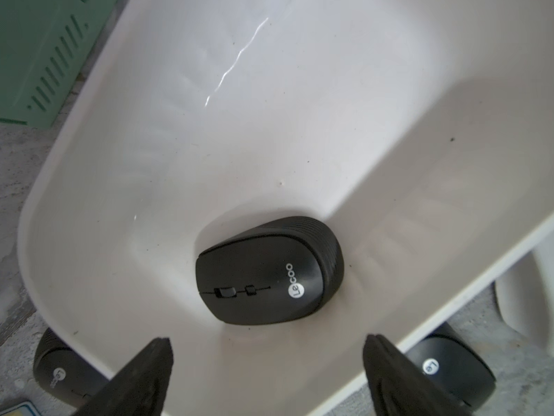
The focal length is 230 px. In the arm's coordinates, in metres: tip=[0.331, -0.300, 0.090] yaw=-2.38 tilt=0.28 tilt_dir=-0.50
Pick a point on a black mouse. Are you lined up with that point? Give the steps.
Black mouse: pixel (270, 274)
Spot straight below the gripper: (274, 289)
Gap right in the picture ≈ -0.002 m
Gap up in the picture ≈ 0.008 m
Picture right, in the arm's axes = (cos(yaw), sin(yaw)) = (cos(-2.38), sin(-2.38)) = (-0.724, -0.690)
Picture up, in the arm's axes = (-sin(yaw), cos(yaw)) = (0.690, -0.724)
Move = gap right × picture right + gap up × picture up = -0.002 × (-0.724, -0.690) + 0.008 × (0.690, -0.724) = (0.007, -0.004) m
Target = tip + move = (0.331, -0.300) + (0.007, -0.004) = (0.338, -0.304) m
Distance to move = √(0.007² + (-0.004)²) = 0.008 m
Lined up (within 0.02 m)? 0.008 < 0.02, so yes
